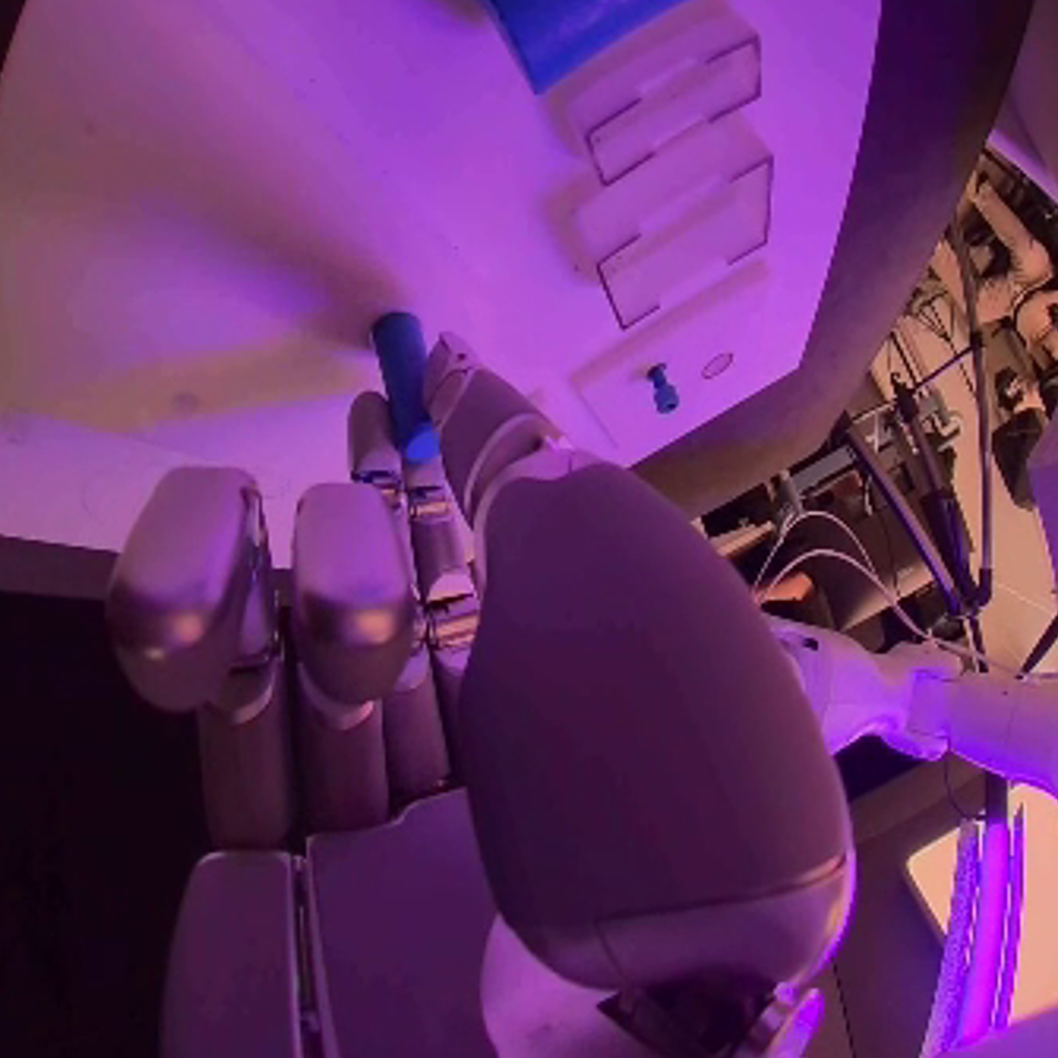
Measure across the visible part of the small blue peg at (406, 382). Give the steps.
True size ≈ 4.3 cm
Edge pixels: (391, 313), (422, 455)
Size in pixels = √((422 - 391)² + (455 - 313)²) = 145 px
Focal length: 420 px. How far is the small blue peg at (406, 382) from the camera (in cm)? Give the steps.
Depth = focal length · true size / size in pixels = 420 · 4.3 / 145 = 12.5 cm
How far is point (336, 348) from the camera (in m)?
0.139
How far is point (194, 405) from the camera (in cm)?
12.7
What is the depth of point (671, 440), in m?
0.333
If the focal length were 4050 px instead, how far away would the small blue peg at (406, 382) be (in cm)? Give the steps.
Depth = focal length · true size / size in pixels = 4050 · 4.3 / 145 = 120.1 cm
